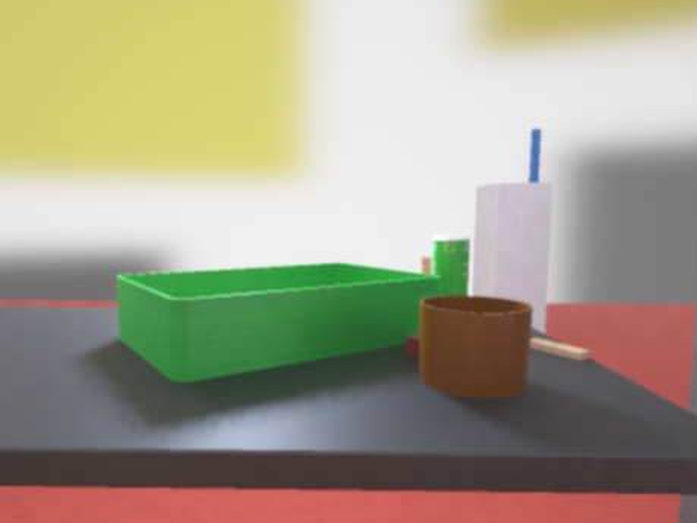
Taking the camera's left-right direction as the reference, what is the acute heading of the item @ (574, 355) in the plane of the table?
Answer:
57 deg
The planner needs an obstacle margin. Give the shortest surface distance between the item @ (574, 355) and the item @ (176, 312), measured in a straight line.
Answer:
11.0 cm
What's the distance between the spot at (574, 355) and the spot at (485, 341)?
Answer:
20.5 cm
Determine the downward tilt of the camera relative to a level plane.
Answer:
5 deg
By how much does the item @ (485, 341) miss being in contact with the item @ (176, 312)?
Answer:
9.6 cm
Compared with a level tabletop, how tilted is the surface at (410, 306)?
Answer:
90 deg
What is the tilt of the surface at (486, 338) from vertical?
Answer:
1 deg
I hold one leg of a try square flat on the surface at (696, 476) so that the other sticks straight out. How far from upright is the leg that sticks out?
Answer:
90 deg
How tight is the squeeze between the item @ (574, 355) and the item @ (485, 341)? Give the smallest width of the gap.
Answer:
11.2 cm
